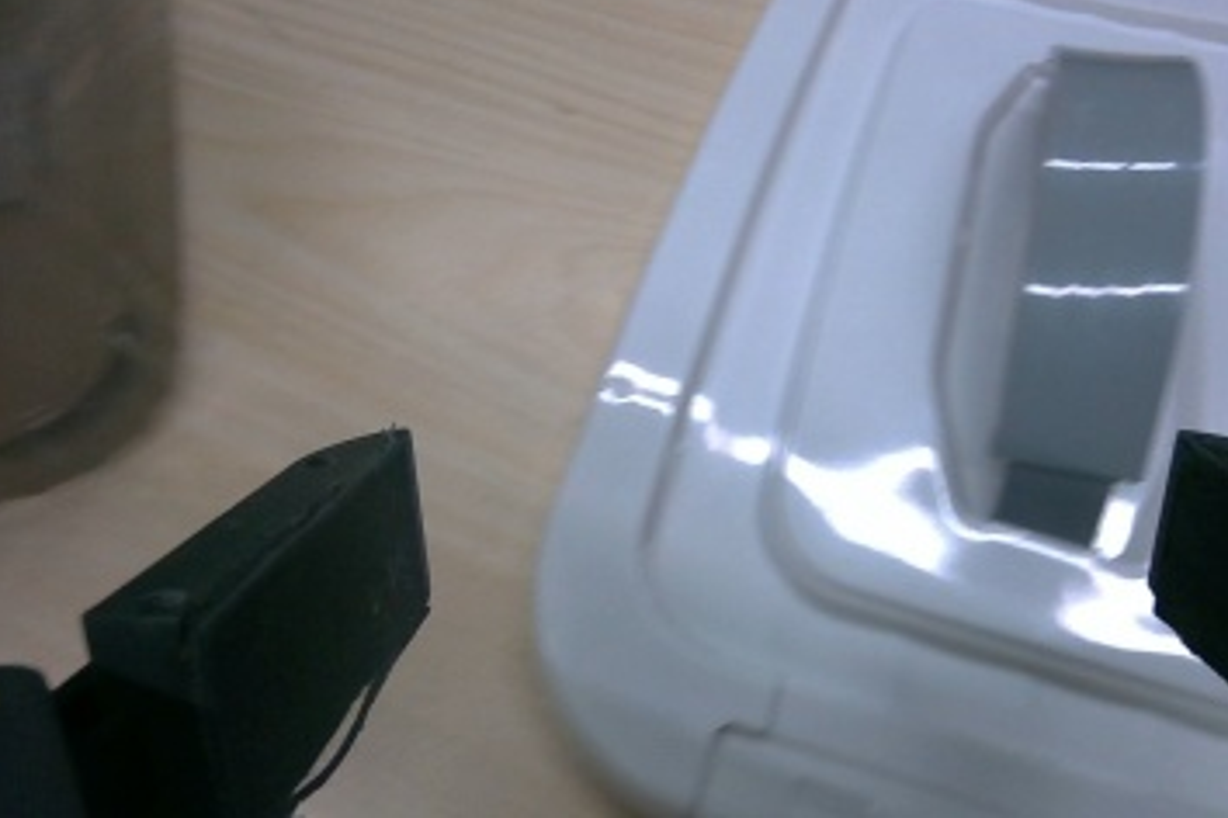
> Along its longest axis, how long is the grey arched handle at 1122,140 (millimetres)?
90
